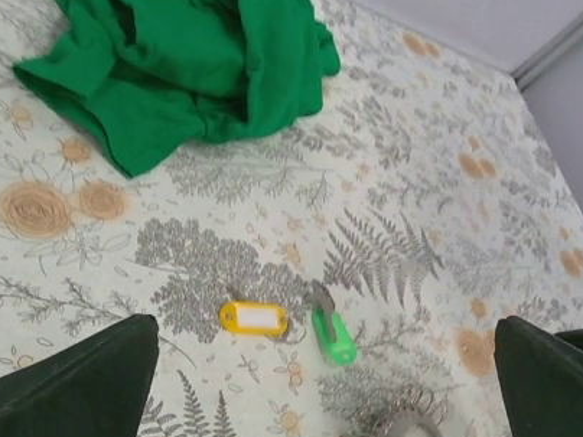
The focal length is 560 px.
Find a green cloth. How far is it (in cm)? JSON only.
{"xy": [186, 45], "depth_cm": 38.4}
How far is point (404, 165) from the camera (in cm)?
58.5
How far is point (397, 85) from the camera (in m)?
0.661
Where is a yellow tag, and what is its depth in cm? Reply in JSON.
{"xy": [241, 316], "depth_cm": 36.5}
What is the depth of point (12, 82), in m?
0.351
